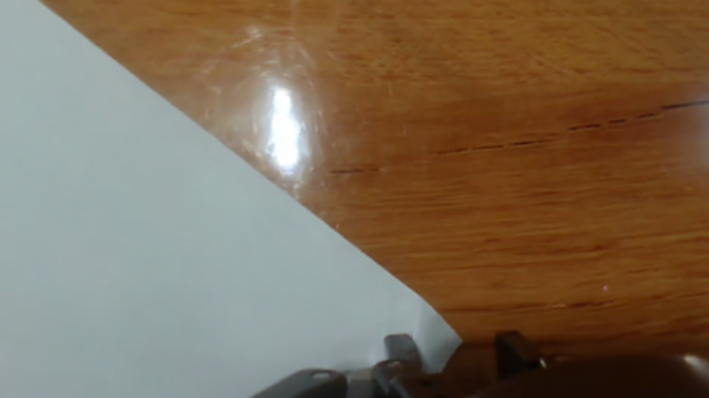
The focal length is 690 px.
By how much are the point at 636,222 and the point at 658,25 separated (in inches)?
2.62

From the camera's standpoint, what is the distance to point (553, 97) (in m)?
0.231

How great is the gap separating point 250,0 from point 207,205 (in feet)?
0.232

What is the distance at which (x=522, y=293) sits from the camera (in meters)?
0.227

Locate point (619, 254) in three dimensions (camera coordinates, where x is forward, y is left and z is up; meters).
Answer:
(0.228, -0.087, -0.018)

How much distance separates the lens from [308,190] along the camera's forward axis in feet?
0.747

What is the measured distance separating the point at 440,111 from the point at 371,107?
0.023 m

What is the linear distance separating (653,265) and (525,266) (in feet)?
0.136

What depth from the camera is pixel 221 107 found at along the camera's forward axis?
229mm

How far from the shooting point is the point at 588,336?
0.742 feet

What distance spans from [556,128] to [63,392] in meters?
0.183

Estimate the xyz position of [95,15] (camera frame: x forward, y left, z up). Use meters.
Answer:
(0.230, 0.087, 0.062)

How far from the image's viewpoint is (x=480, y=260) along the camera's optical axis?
0.227 meters

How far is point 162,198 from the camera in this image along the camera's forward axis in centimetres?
22.6

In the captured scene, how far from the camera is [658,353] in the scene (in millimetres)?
227

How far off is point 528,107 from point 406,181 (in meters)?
0.048

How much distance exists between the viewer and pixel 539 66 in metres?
0.231

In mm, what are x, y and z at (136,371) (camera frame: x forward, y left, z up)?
(223, 71, -56)
